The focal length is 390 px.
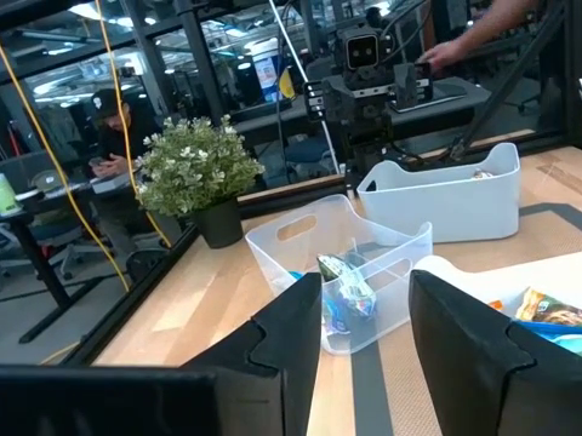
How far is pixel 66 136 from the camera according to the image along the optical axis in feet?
11.239

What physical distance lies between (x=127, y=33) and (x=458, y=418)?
3.624 metres

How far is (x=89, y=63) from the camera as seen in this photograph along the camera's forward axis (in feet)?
10.732

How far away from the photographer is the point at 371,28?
567 mm

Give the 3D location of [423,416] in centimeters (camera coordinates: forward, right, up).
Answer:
(26.8, 9.4, -14.0)

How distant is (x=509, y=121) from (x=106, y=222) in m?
2.624

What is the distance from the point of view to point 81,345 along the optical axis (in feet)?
1.572

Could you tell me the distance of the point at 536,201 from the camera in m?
0.510

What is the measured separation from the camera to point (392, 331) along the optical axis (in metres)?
0.362

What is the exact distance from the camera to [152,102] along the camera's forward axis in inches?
123.37

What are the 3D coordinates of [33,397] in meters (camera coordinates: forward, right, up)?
(0.037, -0.023, -0.016)

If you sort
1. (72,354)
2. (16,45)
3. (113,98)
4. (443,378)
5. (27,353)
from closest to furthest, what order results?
(443,378)
(72,354)
(27,353)
(113,98)
(16,45)

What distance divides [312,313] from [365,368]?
0.277m

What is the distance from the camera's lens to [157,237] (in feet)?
9.479

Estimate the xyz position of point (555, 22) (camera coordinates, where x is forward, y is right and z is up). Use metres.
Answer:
(0.601, 0.429, 0.318)

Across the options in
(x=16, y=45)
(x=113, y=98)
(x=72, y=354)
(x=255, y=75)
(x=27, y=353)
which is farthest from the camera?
(x=16, y=45)

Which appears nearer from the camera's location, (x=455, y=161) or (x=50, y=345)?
(x=455, y=161)

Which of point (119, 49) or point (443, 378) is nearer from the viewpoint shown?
point (443, 378)

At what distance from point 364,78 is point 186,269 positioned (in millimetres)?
405

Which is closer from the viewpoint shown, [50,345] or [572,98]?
[572,98]

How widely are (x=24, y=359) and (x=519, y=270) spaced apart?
9.725ft

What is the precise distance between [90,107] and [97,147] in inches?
11.56

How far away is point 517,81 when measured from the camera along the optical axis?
25.12 inches
